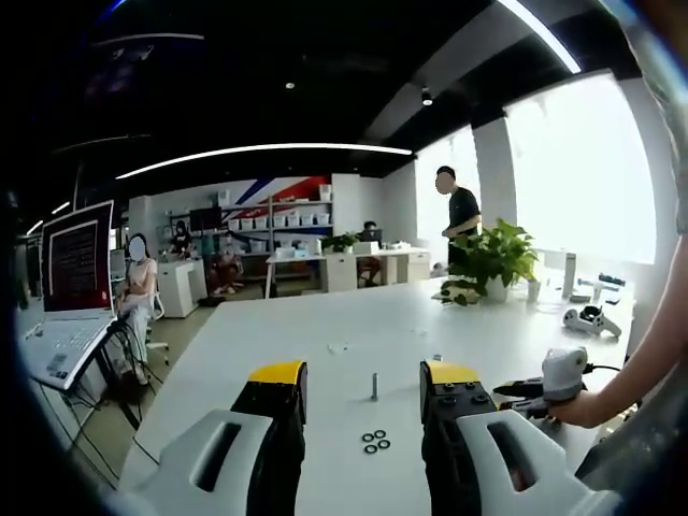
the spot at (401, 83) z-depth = 7ft.
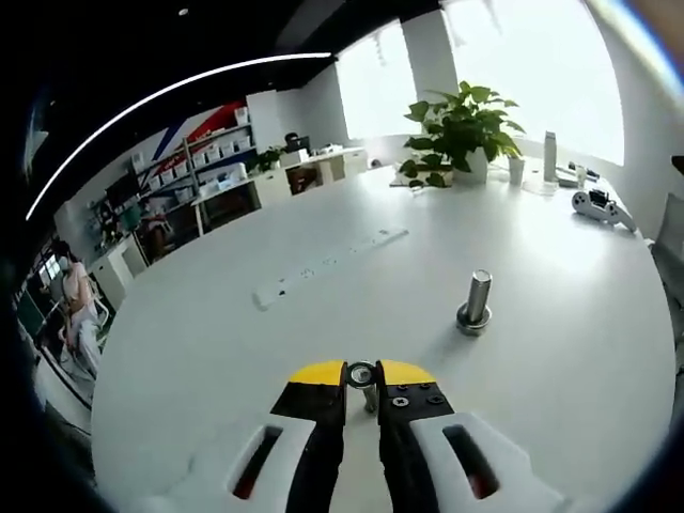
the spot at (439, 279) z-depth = 1ft.
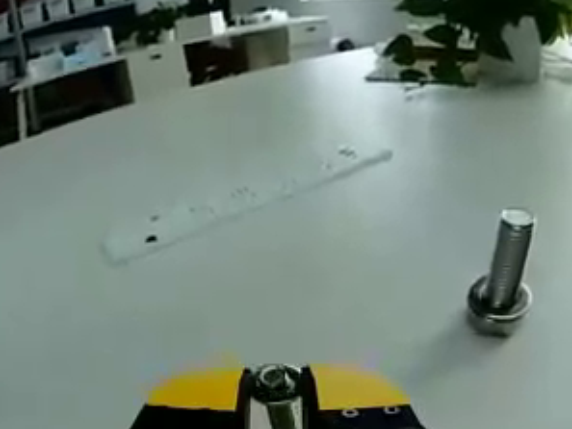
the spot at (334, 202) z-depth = 1ft.
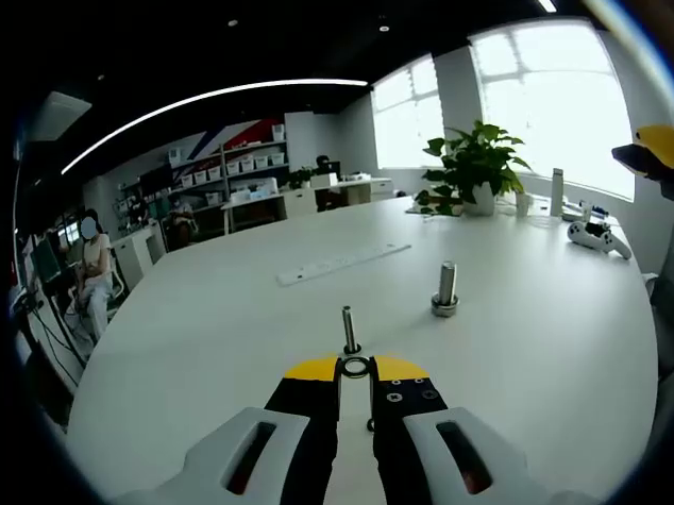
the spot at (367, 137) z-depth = 15ft.
